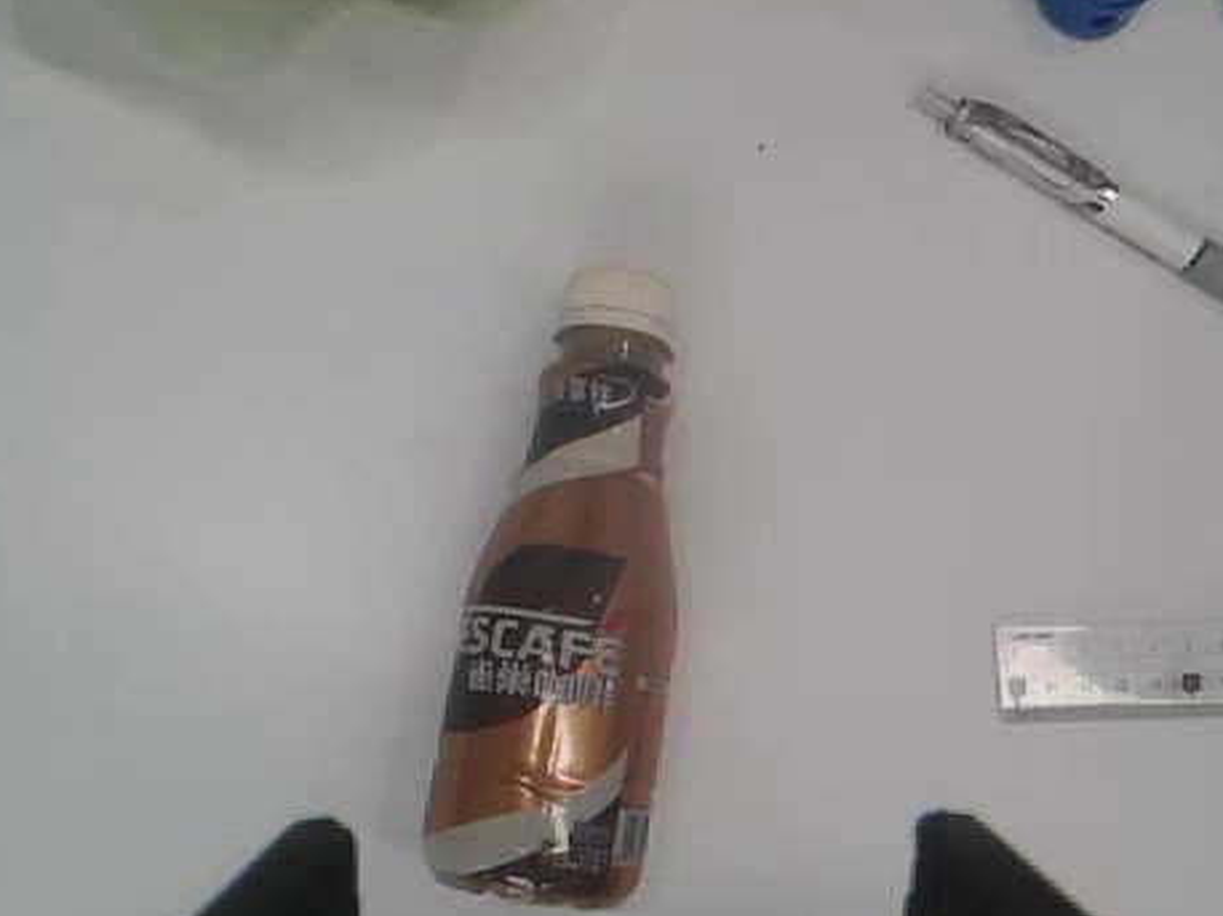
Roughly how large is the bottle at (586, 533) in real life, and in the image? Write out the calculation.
True size ≈ 16.2 cm
Edges: (525, 901), (630, 271)
Size in the image = √((630 − 525)² + (901 − 271)²) = 639 px
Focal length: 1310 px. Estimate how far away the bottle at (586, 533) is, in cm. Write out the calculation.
Distance from the camera = focal length × true size ÷ size in the image = 1310 × 16.2 ÷ 639 = 33.2 cm
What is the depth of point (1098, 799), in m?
0.382
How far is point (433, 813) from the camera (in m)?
0.326
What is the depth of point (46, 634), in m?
0.364
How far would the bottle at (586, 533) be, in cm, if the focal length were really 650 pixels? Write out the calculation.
Distance from the camera = focal length × true size ÷ size in the image = 650 × 16.2 ÷ 639 = 16.5 cm
